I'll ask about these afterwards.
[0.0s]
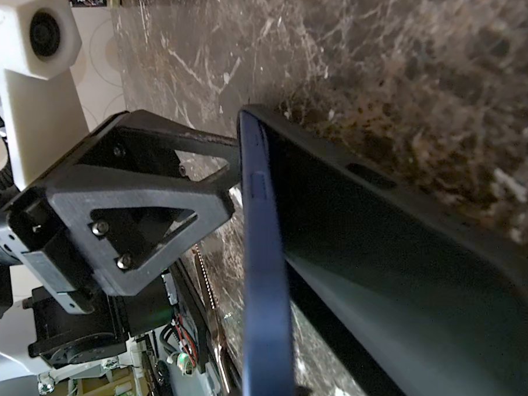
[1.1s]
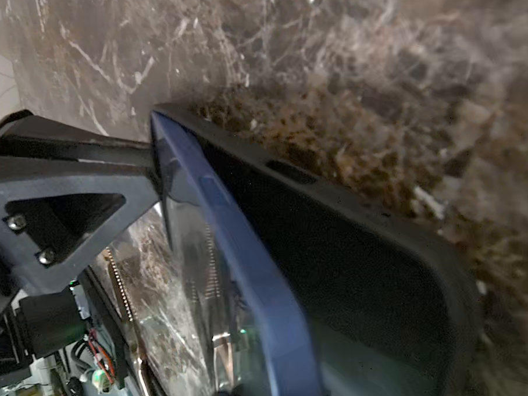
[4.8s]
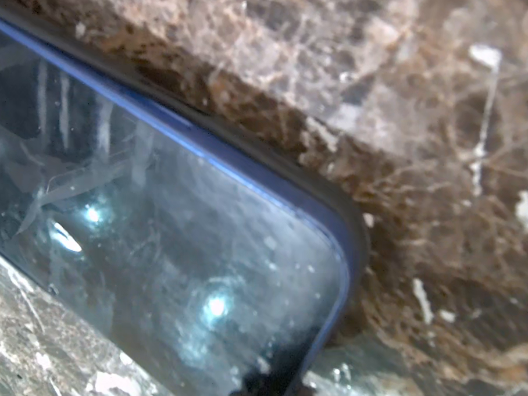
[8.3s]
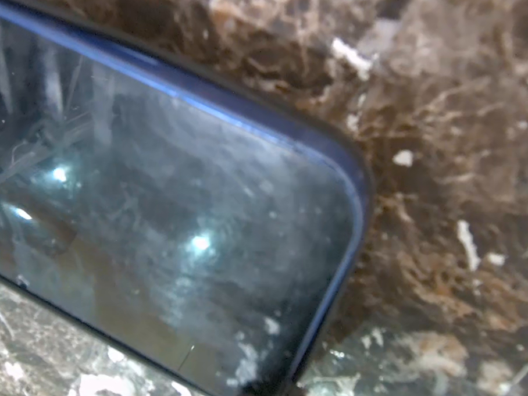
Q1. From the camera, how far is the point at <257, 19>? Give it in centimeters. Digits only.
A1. 7.2

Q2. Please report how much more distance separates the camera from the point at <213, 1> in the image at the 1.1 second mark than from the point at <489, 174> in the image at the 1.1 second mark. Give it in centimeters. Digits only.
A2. 5.9

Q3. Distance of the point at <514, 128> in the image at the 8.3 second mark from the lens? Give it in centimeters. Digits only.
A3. 6.5

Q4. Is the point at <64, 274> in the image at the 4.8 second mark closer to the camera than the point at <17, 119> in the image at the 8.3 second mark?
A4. No.

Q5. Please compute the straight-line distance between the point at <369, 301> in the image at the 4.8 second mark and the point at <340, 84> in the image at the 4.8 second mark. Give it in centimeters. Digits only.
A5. 4.7

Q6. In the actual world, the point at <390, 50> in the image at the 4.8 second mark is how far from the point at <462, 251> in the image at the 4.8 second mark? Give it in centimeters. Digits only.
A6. 4.0

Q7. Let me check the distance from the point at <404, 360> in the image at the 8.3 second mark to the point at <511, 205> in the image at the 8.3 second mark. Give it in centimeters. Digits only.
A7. 4.2

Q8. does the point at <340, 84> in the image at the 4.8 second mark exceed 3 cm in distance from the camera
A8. Yes.

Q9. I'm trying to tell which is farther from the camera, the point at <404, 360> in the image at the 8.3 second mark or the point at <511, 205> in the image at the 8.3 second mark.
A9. point at <404, 360> in the image at the 8.3 second mark

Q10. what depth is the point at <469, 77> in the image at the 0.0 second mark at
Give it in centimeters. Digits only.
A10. 8.9

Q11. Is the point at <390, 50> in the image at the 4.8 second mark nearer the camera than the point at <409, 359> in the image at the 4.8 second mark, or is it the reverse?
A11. point at <390, 50> in the image at the 4.8 second mark

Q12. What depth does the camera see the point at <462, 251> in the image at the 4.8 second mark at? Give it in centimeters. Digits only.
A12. 7.8

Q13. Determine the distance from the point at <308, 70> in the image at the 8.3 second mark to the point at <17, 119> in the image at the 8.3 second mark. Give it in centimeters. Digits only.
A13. 6.4

